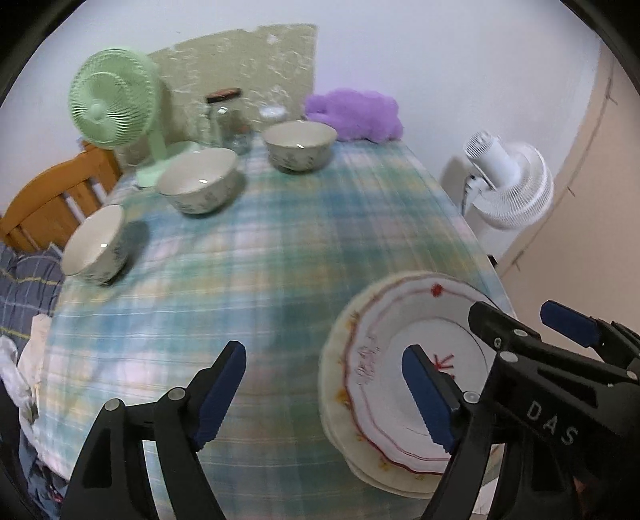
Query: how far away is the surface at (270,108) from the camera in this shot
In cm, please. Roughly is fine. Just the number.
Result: 43
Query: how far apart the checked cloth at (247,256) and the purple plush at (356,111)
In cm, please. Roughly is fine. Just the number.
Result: 39
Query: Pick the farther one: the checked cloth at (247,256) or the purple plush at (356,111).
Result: purple plush
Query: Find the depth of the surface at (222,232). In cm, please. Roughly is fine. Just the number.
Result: 31
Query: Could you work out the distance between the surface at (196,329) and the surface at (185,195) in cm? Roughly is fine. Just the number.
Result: 16
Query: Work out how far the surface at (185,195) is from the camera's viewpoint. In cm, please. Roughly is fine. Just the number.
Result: 26
